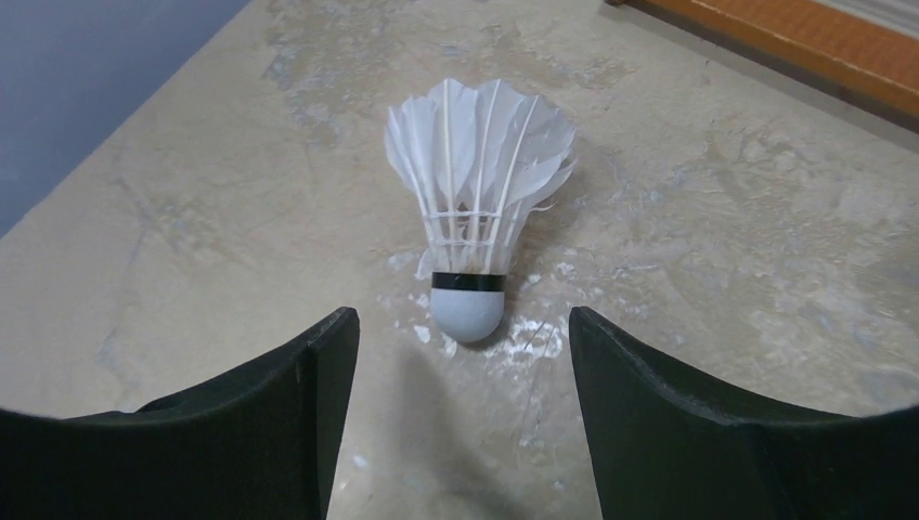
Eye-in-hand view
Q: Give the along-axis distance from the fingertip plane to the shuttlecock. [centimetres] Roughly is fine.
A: 4 centimetres
